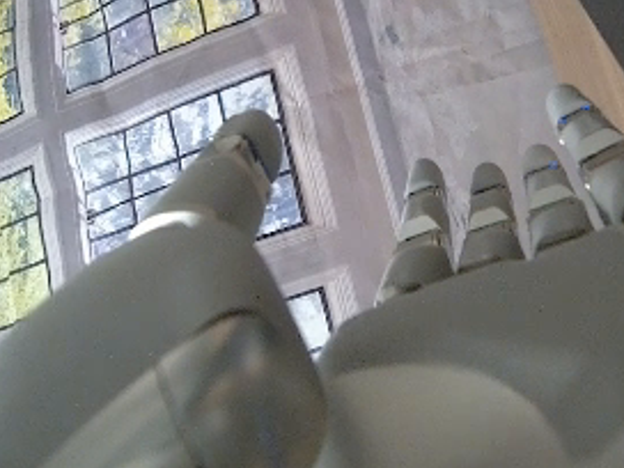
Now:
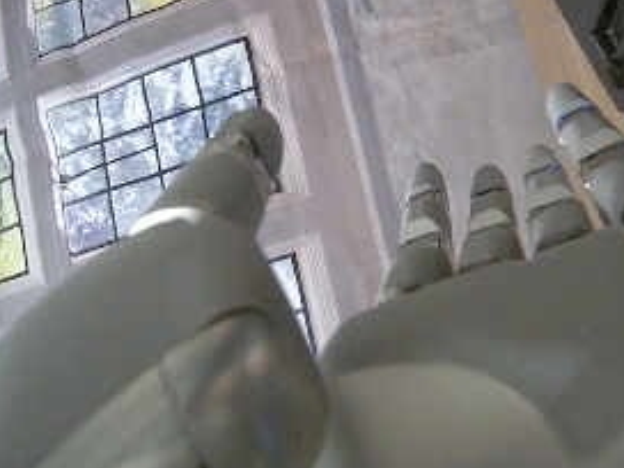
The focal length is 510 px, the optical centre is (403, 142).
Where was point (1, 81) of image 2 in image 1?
[28, 117]
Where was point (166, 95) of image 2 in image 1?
[193, 129]
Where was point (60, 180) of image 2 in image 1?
[88, 215]
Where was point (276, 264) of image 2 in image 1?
[303, 298]
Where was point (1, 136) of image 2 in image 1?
[27, 172]
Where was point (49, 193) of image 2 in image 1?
[76, 229]
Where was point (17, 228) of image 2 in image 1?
[42, 264]
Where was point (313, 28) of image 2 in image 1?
[337, 59]
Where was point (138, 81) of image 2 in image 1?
[165, 115]
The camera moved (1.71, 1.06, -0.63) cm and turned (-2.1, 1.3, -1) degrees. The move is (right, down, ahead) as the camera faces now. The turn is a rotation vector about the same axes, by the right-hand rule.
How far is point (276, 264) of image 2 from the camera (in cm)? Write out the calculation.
Match in image 1: (303, 298)
Lens distortion: small, but non-square pixels can throw off triangulation
Depth by eye ≈ 54.6 cm
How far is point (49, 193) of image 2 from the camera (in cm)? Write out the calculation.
Match in image 1: (76, 229)
Lens distortion: small, but non-square pixels can throw off triangulation
Depth by eye ≈ 60.7 cm
